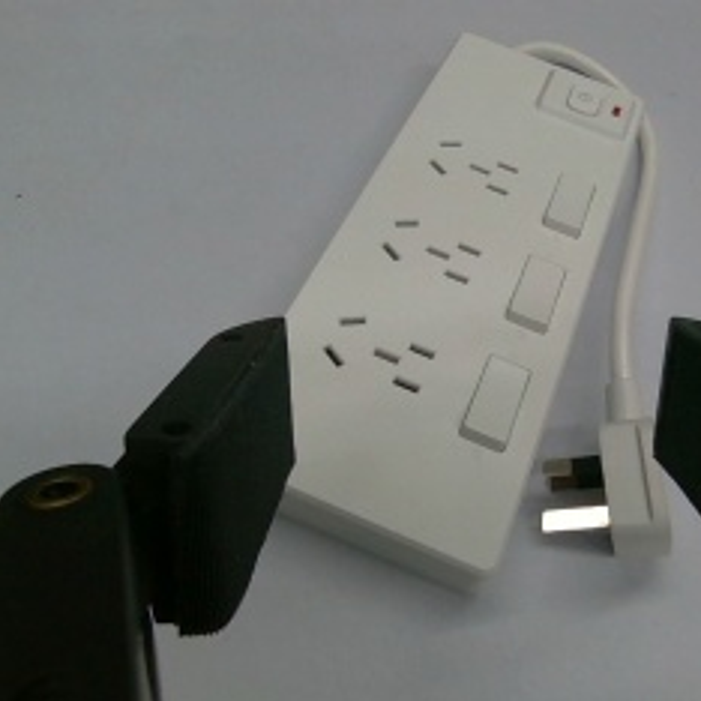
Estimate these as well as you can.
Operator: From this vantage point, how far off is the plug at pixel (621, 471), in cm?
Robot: 18.1cm.
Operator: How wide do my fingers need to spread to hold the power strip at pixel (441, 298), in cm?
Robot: 8.4cm.
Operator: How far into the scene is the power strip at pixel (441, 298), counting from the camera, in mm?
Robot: 209mm.
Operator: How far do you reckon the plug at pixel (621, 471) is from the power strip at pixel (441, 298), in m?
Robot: 0.077m.
